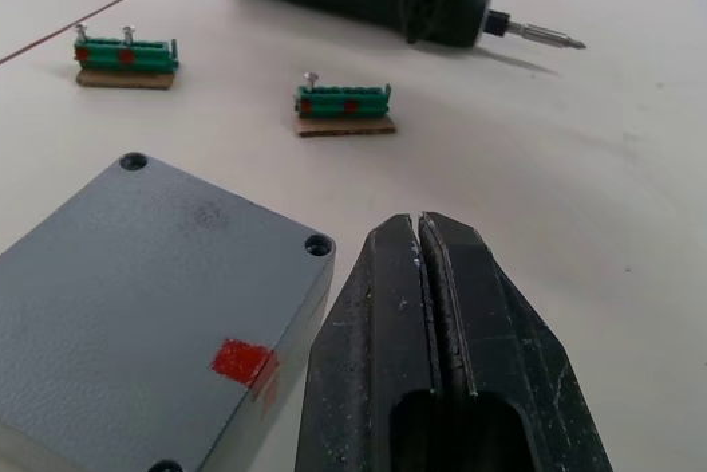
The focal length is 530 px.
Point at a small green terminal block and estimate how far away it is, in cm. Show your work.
Position in the image: (99, 54)
Endpoints: (125, 70), (128, 27)
Size in pixels = √((128 − 125)² + (70 − 27)²) = 43 px
Real size ≈ 2.1 cm
Distance = focal length × real size ÷ size in pixels = 530 × 2.1 ÷ 43 = 25.9 cm
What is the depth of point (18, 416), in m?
0.104
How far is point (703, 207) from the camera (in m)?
0.272
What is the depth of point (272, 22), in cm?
32.8
